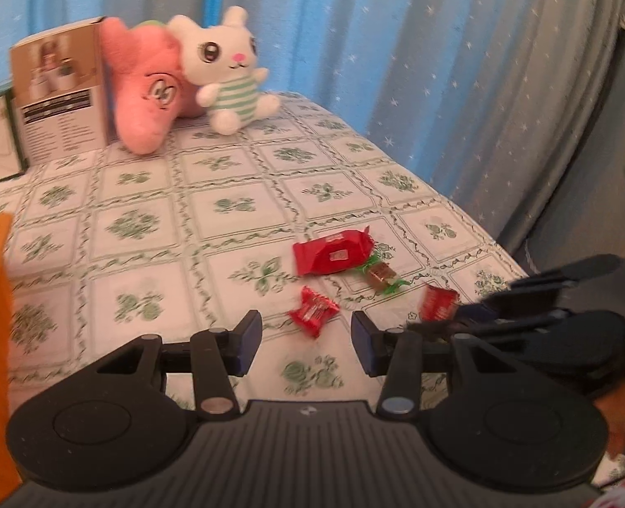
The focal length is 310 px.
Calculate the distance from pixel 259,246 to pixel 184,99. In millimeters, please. Straight line: 279 millimeters.
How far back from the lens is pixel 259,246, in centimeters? Roughly 25.9 centimeters from the viewpoint.
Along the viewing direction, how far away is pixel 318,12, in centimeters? 51.0 centimeters from the camera.
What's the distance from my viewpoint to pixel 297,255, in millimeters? Looks like 255 millimeters.
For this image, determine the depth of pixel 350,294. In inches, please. 9.4 inches.
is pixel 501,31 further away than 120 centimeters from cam Nope.
